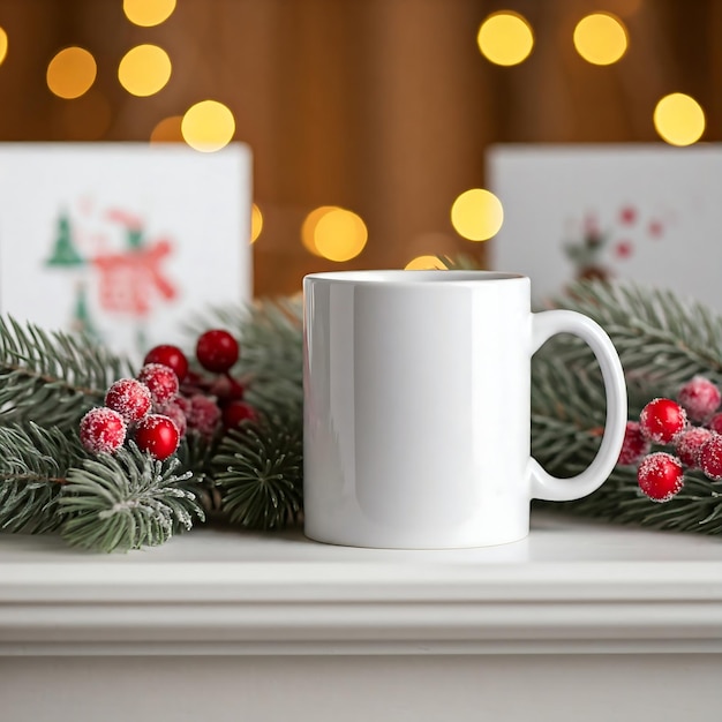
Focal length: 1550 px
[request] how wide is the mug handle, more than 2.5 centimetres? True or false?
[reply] true
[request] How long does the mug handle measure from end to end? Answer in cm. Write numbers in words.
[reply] six centimetres
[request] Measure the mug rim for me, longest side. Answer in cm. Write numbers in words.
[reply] nine centimetres
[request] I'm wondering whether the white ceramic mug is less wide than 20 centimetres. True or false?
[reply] true
